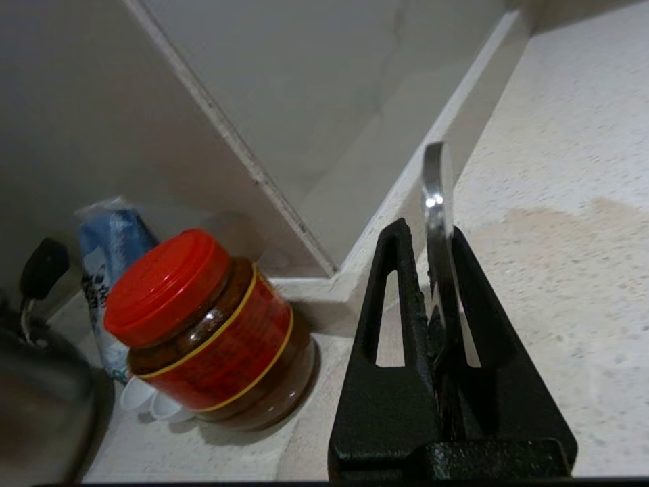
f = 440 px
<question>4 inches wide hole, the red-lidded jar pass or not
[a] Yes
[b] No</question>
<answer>a</answer>
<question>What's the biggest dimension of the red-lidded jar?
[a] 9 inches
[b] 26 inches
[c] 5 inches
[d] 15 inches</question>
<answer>c</answer>
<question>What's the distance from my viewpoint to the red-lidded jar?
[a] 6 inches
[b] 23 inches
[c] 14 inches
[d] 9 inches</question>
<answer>d</answer>
